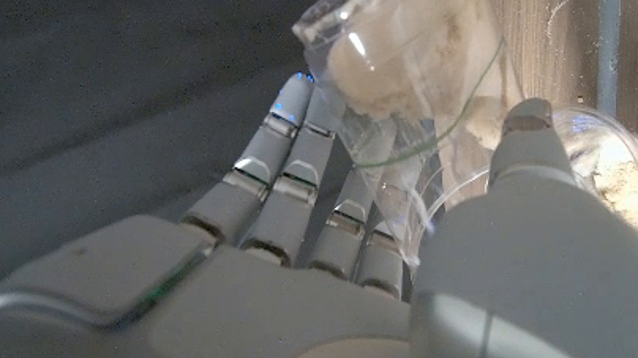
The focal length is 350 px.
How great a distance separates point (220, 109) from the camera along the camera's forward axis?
0.44 m

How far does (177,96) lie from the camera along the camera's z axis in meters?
0.42

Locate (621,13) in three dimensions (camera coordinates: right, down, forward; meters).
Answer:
(0.298, -0.151, 0.312)

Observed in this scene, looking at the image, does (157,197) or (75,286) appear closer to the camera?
(75,286)

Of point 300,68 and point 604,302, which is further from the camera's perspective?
point 300,68

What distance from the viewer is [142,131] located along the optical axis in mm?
406

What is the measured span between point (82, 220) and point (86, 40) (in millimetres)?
164

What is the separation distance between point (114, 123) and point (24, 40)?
3.57 inches

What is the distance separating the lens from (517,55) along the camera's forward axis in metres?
0.42

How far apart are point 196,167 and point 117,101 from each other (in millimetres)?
97

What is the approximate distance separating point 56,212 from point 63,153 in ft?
0.18

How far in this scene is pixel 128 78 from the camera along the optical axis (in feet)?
1.29

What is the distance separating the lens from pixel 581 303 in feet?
0.14

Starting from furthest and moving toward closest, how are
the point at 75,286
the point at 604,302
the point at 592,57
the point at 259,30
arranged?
the point at 259,30 > the point at 592,57 > the point at 75,286 > the point at 604,302

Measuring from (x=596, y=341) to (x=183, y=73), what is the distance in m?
0.44

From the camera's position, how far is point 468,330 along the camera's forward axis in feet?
0.14

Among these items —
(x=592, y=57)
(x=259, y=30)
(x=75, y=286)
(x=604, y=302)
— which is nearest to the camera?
(x=604, y=302)

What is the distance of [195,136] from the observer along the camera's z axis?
42.9 centimetres

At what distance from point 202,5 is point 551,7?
389 mm

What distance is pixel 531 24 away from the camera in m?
0.39

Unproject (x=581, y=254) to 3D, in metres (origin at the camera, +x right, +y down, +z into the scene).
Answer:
(0.039, 0.010, 0.047)

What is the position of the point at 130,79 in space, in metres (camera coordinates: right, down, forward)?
(-0.191, -0.094, 0.395)

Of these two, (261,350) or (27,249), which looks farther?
(27,249)
